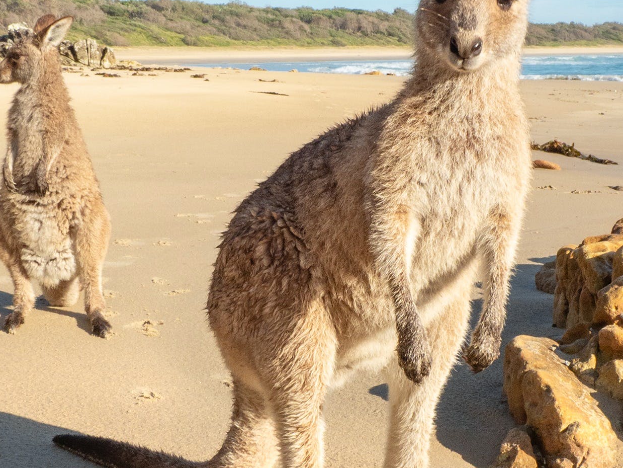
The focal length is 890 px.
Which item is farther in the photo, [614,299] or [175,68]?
[175,68]

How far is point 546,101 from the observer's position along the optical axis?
1877 centimetres

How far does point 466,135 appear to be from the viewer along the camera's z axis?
2.61m

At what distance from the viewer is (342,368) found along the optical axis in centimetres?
277

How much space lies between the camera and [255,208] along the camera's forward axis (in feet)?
9.13

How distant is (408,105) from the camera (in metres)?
2.68

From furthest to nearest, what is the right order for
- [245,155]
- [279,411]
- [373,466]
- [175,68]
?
[175,68], [245,155], [373,466], [279,411]

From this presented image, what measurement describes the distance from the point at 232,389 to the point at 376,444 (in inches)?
25.1

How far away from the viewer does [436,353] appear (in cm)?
282

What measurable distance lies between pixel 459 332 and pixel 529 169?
0.56 meters

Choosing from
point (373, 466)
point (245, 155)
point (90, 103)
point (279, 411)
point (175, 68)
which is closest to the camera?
point (279, 411)

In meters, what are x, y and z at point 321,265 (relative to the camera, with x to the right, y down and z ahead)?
(0.03, 0.09, 2.61)

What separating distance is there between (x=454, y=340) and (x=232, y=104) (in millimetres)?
12329

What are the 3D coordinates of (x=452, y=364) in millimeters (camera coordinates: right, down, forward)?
(451, 415, 2865)

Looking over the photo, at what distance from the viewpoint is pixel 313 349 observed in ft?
8.37

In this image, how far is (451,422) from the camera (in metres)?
3.68

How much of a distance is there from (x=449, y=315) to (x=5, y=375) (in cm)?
222

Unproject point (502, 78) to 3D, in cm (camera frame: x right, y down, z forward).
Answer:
(59, -48, 271)

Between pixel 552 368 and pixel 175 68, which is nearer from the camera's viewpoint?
pixel 552 368

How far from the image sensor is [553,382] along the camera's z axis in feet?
10.8

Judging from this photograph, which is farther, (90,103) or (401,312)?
(90,103)

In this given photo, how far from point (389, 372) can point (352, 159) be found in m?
0.69

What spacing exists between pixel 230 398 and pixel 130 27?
45.1m
